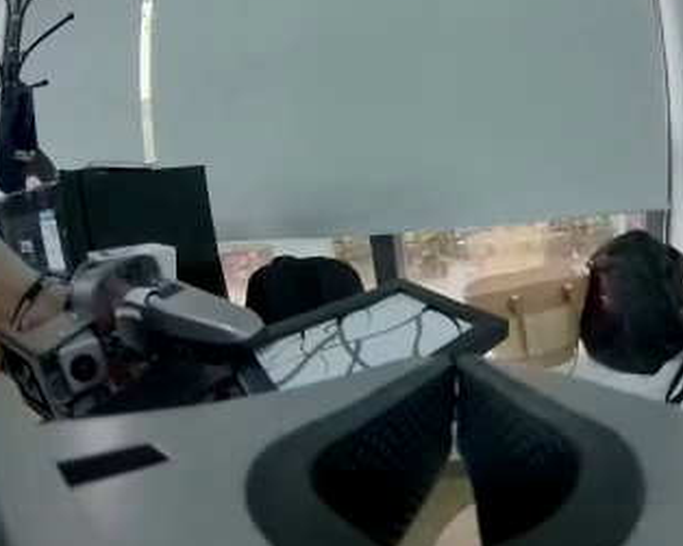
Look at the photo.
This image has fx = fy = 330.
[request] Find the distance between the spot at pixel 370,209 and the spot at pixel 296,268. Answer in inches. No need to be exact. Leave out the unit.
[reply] 11
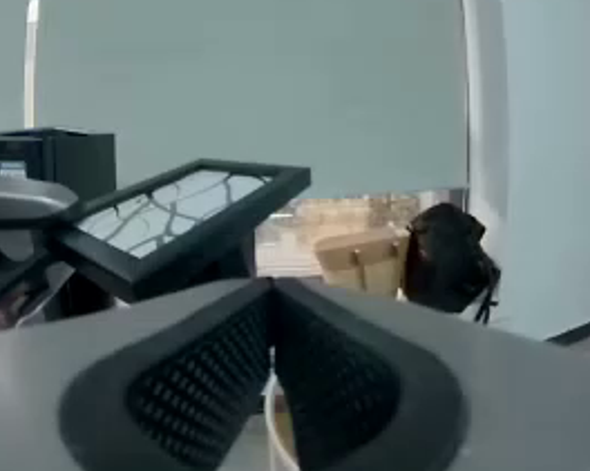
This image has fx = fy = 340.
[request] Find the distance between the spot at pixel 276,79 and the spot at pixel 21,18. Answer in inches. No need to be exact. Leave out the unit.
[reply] 42
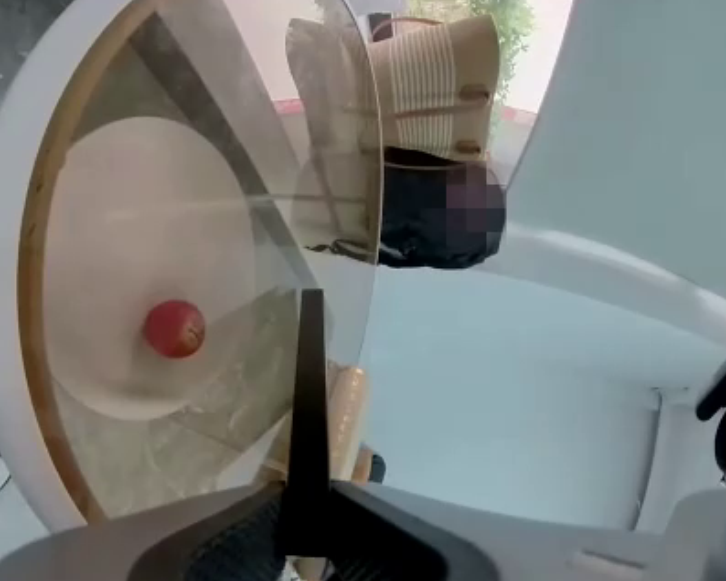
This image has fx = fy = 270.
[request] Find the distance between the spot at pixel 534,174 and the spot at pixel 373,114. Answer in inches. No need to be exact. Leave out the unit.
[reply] 24
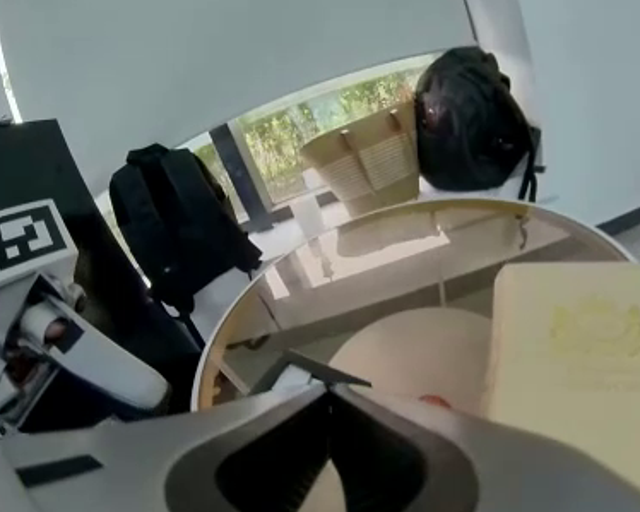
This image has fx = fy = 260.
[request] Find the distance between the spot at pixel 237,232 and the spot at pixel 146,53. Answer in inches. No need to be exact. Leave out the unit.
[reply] 27
